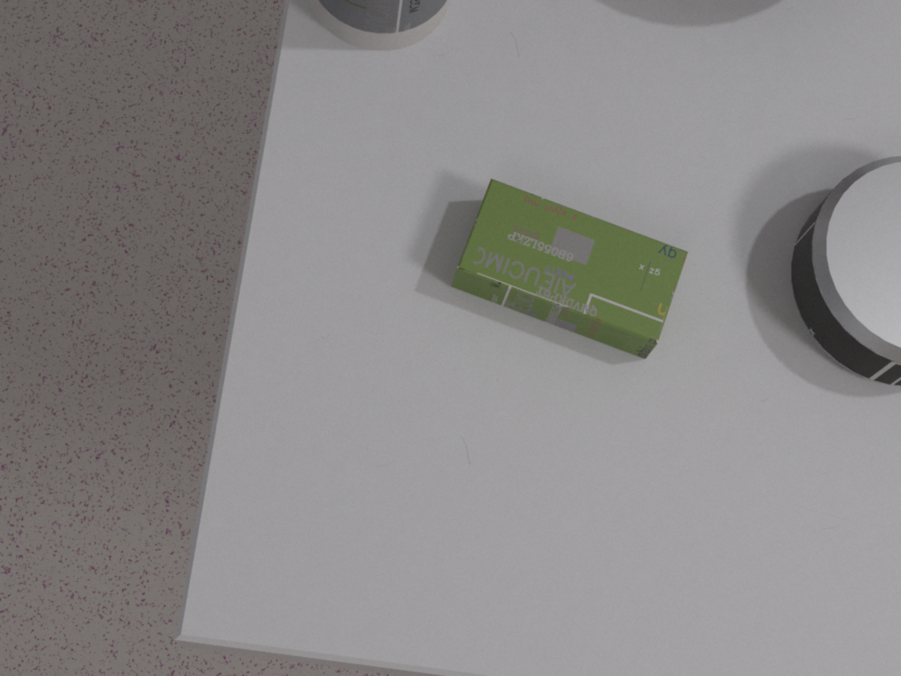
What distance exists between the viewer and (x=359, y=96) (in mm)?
617

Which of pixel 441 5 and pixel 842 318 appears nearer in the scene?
pixel 842 318

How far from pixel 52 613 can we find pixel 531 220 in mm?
991

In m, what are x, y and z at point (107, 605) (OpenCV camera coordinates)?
(-0.320, 0.250, 1.446)

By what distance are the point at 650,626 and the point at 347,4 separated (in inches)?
10.24

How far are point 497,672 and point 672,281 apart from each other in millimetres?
158

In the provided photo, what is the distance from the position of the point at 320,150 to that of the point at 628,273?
131 mm

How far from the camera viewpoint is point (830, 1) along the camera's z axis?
650 millimetres

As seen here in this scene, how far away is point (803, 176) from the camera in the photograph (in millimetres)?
625

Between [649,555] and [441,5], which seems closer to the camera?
[649,555]

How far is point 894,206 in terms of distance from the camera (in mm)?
586

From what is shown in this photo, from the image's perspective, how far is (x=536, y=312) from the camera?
0.590 meters

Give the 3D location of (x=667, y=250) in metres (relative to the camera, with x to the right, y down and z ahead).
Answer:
(0.082, -0.033, 0.586)

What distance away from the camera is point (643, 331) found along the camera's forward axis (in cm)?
57.6

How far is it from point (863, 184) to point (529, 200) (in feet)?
0.416

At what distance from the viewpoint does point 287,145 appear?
1.995 feet

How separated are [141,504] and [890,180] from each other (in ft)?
3.357

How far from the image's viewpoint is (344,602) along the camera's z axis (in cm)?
55.9

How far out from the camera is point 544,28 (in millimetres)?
633

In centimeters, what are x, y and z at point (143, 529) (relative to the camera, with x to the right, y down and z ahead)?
(-29.1, 18.1, 147.0)
